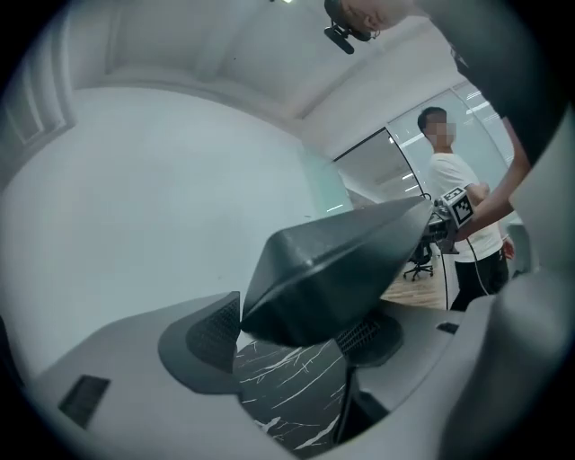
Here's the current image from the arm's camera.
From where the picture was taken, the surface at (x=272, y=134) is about 1246 millimetres away.
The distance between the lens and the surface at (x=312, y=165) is 1517 millimetres.
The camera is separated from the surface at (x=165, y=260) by 462 millimetres.
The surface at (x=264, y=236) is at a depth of 834 millimetres.
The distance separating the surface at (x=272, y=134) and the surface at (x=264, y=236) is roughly 1110 millimetres.
